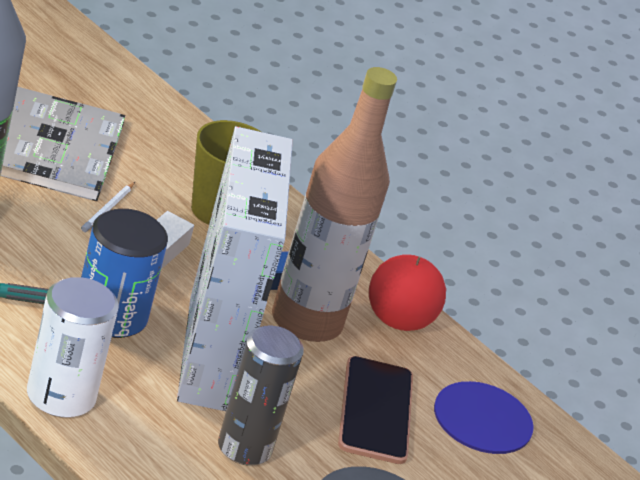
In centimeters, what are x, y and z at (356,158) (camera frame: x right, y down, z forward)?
(3.5, -7.8, 208.4)

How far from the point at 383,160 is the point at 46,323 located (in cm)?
37.0

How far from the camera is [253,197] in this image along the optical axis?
199.9 centimetres

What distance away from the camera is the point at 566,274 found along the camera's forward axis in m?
3.844

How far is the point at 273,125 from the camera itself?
157.42 inches

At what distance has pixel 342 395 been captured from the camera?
214.4 centimetres

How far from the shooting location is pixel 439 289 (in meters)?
2.218

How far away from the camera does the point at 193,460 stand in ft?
6.619

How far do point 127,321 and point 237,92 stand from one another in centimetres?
197.5

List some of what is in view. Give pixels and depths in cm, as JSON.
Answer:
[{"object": "phone", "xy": [376, 410], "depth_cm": 212.5}, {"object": "pencil", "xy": [108, 206], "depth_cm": 228.6}]

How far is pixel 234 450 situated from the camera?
2017 millimetres

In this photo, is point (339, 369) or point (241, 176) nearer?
point (241, 176)

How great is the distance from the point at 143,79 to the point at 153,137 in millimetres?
115

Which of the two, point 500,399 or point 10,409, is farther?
point 500,399

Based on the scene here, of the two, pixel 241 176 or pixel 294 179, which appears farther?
pixel 294 179

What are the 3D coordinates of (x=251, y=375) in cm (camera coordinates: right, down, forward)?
(-6.2, 12.3, 196.6)

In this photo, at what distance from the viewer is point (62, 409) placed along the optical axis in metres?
2.009

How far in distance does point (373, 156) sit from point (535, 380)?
155.5 cm
